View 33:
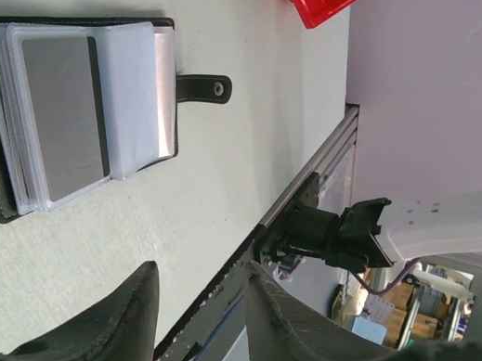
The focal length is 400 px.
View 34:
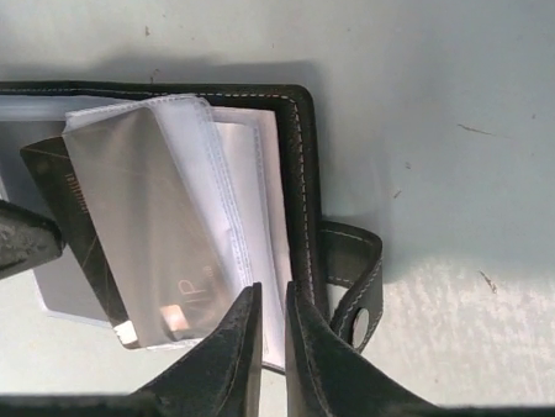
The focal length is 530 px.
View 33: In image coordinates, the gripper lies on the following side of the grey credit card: right.
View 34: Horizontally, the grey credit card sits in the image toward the left.
